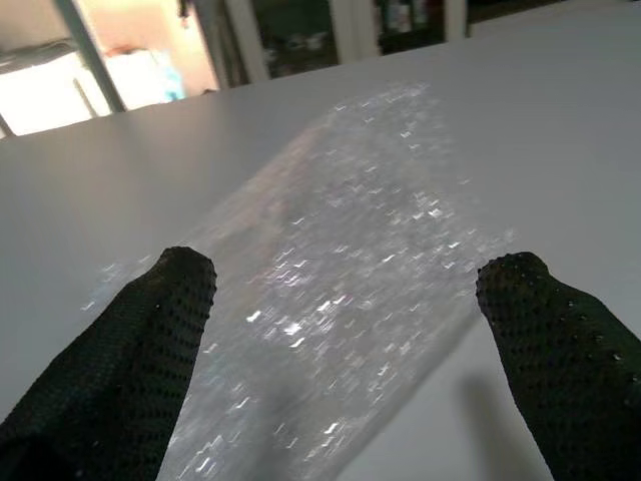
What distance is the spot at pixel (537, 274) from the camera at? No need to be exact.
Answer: 0.08 m
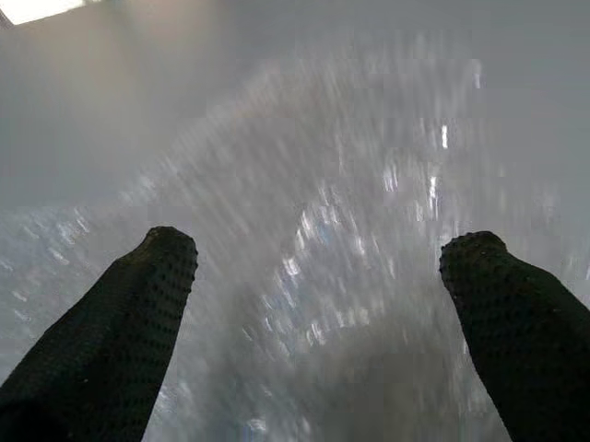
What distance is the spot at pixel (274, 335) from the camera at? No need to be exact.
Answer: 0.13 m
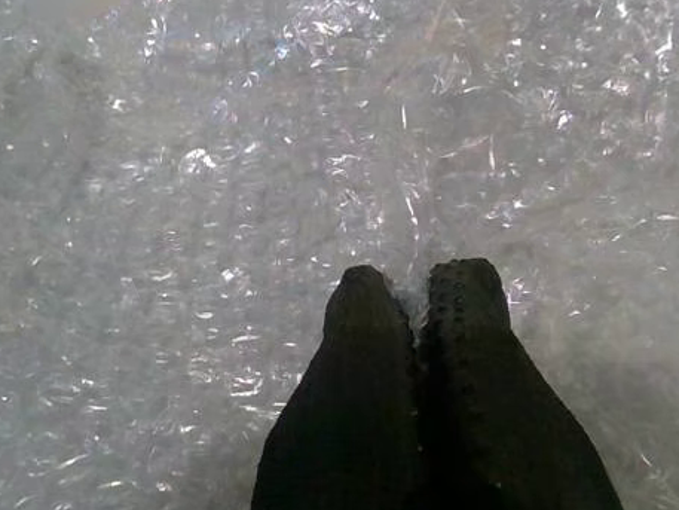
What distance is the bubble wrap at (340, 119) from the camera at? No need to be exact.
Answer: 0.12 m
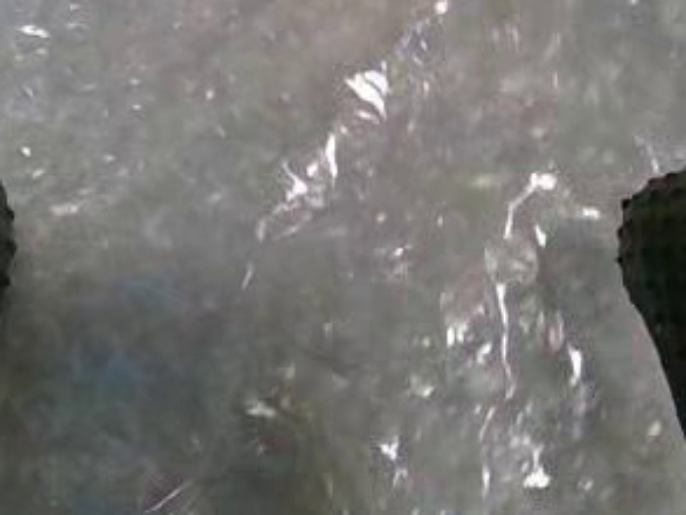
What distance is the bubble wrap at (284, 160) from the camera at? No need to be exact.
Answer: 0.11 m
